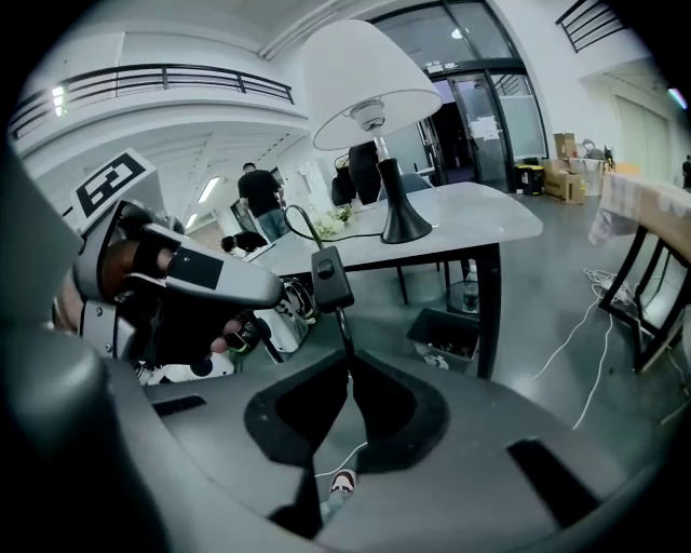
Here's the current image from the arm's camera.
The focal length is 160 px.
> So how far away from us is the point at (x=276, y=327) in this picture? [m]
Roughly 1.018 metres.
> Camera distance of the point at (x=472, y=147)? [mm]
Roughly 2134 millimetres.
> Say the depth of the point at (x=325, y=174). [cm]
Roughly 313.3 centimetres.
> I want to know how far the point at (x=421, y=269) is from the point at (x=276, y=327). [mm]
Roughly 1260 millimetres.
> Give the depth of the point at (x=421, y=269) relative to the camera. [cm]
Roughly 140.3 centimetres.
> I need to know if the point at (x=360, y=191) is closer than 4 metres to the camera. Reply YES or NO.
YES.
